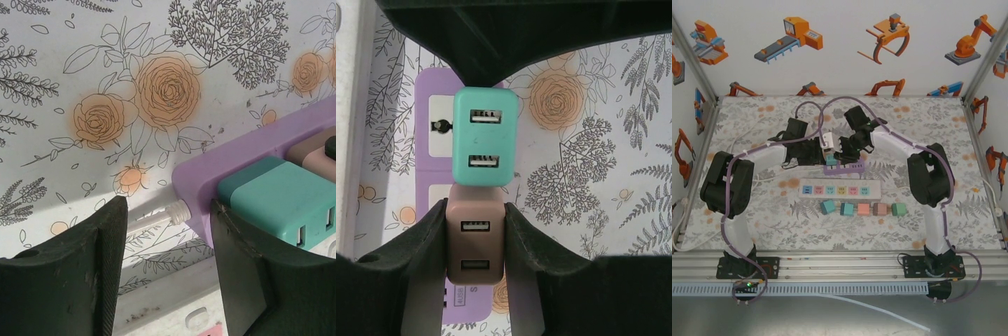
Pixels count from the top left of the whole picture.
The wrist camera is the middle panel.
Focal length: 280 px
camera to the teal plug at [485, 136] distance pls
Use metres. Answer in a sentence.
Its depth is about 0.113 m.
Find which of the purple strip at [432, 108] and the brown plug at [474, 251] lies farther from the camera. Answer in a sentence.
That's the purple strip.
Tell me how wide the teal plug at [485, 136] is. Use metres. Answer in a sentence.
I'd estimate 0.026 m.
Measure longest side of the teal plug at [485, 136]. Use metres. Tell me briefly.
About 0.039 m, I think.
